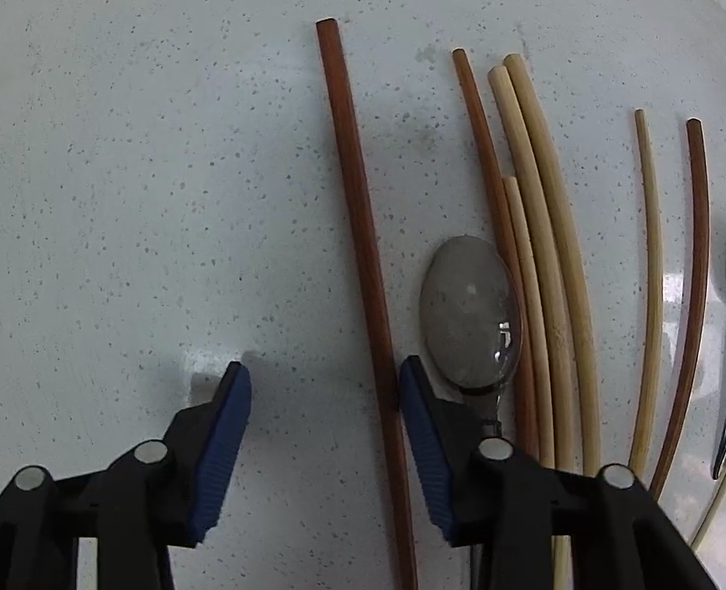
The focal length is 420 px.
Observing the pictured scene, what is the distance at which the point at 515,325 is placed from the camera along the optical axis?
0.130 metres

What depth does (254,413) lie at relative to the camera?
0.419 feet

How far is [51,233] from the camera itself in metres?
0.121

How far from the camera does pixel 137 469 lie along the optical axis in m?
0.067

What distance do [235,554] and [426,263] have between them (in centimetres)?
12.3

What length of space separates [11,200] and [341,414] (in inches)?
5.91

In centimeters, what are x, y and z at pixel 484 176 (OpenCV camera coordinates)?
(4.1, -3.9, 13.3)

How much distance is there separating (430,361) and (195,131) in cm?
10.9

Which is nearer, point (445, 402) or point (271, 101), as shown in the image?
point (445, 402)

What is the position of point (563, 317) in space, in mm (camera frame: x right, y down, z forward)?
(69, 8, 132)

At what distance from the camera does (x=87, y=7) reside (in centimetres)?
12.0

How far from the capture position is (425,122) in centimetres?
13.2

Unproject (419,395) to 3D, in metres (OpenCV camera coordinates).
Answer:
(0.014, 0.025, 0.103)

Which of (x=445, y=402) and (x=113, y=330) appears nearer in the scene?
(x=445, y=402)

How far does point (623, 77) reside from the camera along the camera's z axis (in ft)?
0.458

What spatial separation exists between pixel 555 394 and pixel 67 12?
253 millimetres

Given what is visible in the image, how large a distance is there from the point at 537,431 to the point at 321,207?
0.347 feet

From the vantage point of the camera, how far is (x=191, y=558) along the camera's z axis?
12.6cm

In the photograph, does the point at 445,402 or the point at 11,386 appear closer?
the point at 445,402

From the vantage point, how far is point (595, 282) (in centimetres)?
13.7

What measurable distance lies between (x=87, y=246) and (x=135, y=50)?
0.077 m
